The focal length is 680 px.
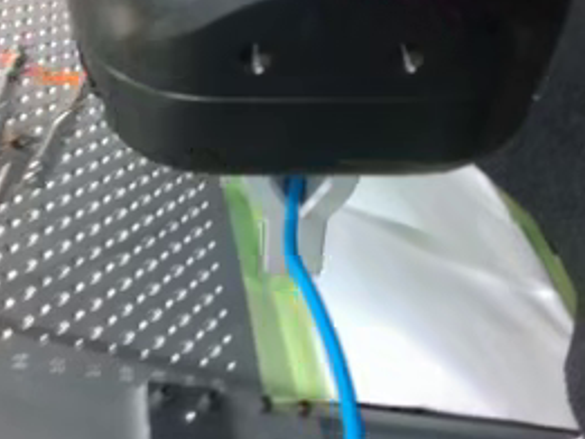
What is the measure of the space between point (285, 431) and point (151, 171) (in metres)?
0.215

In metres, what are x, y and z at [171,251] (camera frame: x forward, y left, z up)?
(0.466, 0.084, -0.023)

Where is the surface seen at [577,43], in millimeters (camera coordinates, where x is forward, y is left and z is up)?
(803, -322, 200)

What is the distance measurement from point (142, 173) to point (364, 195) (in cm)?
25.1

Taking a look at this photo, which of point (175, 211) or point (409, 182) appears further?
point (409, 182)

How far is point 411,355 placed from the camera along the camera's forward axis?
54.4 cm

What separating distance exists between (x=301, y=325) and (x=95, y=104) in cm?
23.4

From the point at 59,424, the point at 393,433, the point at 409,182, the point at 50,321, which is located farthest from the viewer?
the point at 409,182

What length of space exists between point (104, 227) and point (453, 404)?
0.297m

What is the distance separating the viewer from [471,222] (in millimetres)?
775

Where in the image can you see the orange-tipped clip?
(32, 72)

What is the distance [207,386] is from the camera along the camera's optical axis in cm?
40.8

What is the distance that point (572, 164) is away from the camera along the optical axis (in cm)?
82.7

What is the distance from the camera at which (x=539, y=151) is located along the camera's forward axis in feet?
2.784

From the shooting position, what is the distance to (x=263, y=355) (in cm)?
45.1

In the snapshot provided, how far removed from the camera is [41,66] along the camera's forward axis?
518mm

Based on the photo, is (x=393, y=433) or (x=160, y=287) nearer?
(x=160, y=287)

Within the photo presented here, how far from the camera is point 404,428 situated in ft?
1.618
